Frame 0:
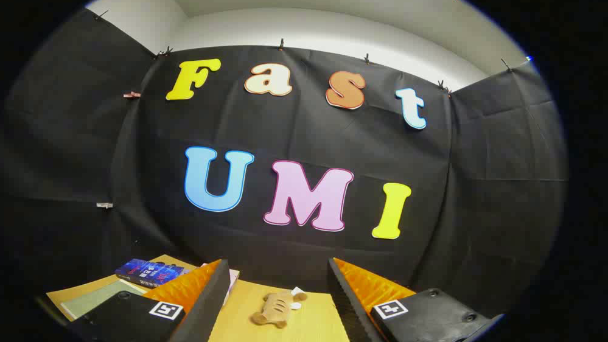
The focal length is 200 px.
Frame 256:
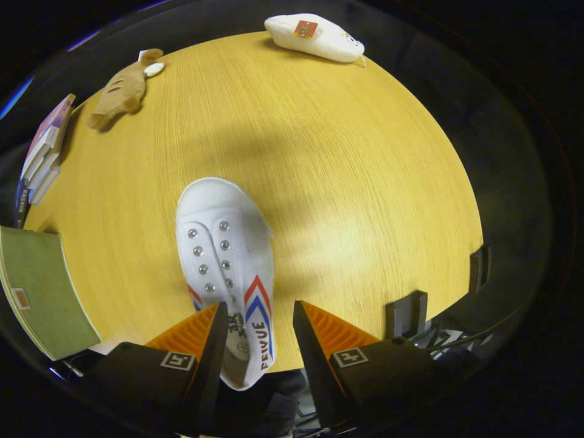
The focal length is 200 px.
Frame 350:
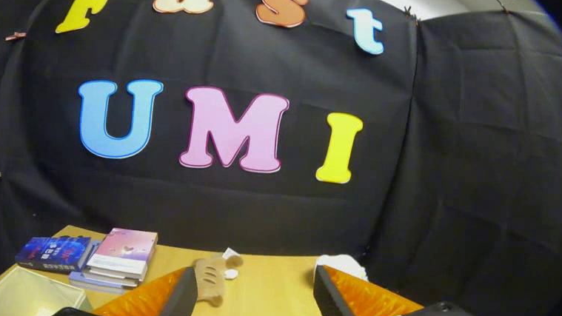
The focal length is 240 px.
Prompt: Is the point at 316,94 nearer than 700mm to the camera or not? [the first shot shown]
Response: no

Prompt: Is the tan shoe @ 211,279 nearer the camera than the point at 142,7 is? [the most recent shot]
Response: yes

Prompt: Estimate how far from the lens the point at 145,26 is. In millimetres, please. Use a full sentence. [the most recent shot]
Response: The depth of the point at 145,26 is 705mm.

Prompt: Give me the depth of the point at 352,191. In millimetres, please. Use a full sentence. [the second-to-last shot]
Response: The point at 352,191 sits 214mm from the camera.

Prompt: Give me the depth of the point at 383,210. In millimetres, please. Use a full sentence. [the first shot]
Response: The camera sees the point at 383,210 at a depth of 876mm.

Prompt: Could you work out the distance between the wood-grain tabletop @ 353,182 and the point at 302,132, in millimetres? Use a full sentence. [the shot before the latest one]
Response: The point at 302,132 lies at a distance from the wood-grain tabletop @ 353,182 of about 90mm.

